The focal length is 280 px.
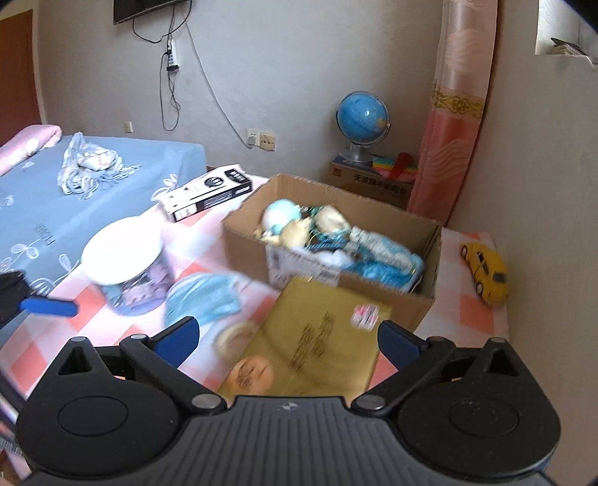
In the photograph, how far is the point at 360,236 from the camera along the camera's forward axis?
29.8 cm

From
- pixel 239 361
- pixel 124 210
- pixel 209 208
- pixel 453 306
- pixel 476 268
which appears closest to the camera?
pixel 239 361

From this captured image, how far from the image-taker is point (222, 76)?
1.176m

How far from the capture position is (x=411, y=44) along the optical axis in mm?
778

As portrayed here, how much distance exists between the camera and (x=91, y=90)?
1518 mm

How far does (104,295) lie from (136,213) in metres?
0.564

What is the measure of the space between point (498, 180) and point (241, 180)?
511mm

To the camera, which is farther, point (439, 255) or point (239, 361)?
point (439, 255)

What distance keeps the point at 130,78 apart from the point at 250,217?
6.012ft

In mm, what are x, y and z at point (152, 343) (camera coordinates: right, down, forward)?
(-54, 34, 96)

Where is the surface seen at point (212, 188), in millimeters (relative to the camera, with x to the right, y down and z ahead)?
(-131, -114, 445)

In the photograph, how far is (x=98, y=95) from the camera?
1.526 metres

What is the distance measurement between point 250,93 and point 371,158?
0.674 meters

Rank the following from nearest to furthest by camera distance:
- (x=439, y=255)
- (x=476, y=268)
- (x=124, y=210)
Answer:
(x=439, y=255)
(x=476, y=268)
(x=124, y=210)

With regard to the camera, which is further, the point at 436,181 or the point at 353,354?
the point at 436,181

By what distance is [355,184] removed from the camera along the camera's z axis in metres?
1.029

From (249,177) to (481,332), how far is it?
456 mm

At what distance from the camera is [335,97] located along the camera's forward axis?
1.058 meters

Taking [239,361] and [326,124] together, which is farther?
[326,124]

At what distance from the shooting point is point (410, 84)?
2.926ft

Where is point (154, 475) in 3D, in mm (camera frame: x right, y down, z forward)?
(-23, 37, 32)

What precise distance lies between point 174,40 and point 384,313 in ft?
5.512

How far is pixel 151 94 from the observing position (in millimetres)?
1378
